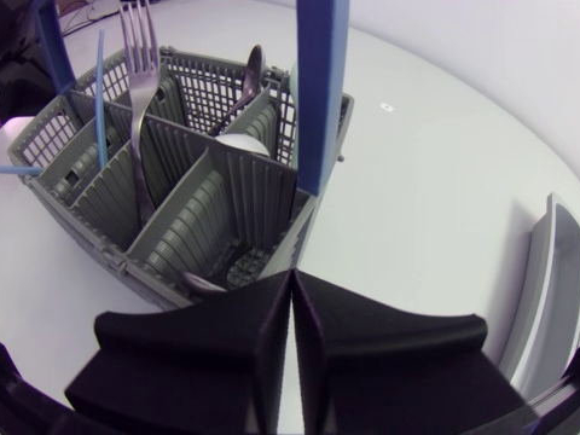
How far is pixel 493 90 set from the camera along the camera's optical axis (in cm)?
42.1

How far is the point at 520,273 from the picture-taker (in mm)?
232

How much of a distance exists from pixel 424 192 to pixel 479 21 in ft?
1.392

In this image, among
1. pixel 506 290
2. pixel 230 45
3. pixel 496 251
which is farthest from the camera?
pixel 230 45

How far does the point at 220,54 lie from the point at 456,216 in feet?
1.414

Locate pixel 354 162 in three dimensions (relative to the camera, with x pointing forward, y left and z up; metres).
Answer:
(0.290, -0.070, 0.060)

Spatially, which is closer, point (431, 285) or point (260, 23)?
point (431, 285)

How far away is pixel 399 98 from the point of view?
37.0cm

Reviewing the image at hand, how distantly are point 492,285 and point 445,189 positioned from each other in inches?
4.92

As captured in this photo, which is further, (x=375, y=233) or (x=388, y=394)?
(x=375, y=233)

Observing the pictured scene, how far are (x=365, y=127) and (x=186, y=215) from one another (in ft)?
0.823

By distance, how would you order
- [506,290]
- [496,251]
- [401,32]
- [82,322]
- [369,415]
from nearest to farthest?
[369,415], [82,322], [506,290], [496,251], [401,32]

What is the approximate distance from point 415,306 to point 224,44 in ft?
1.651

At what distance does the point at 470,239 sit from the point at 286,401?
24.1cm

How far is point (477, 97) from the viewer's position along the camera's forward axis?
0.420 metres

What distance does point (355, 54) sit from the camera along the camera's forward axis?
0.433m

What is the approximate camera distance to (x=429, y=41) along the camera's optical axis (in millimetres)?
443

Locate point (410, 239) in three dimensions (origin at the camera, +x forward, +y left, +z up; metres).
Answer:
(0.246, -0.115, -0.022)

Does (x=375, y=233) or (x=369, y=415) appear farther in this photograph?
(x=375, y=233)

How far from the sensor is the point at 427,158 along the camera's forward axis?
0.306 meters

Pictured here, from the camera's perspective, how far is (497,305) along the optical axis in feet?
0.702

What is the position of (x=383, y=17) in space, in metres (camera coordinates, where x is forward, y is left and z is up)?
(0.463, -0.207, 0.440)

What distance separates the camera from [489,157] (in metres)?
0.326
